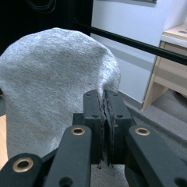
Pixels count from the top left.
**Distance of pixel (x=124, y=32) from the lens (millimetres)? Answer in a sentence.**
Relative to the camera, pixel (x=124, y=32) sits at a depth of 1434mm.

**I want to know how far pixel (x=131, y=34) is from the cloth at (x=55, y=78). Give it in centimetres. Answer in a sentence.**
Going straight from pixel (x=131, y=34) to the cloth at (x=55, y=78) covers 137.3cm.

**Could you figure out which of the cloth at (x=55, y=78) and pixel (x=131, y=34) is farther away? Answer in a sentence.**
From the camera's viewpoint, the farther of the cloth at (x=55, y=78) and pixel (x=131, y=34) is pixel (x=131, y=34).

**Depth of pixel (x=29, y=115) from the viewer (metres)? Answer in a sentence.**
From the viewpoint of this photo, pixel (x=29, y=115) is 0.173m away.

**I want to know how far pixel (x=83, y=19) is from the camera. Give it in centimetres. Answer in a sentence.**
Seen from the camera, pixel (x=83, y=19) lies at a depth of 136.3cm.

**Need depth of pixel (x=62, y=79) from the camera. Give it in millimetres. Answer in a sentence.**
Measured from the camera, pixel (x=62, y=79) is 152mm away.

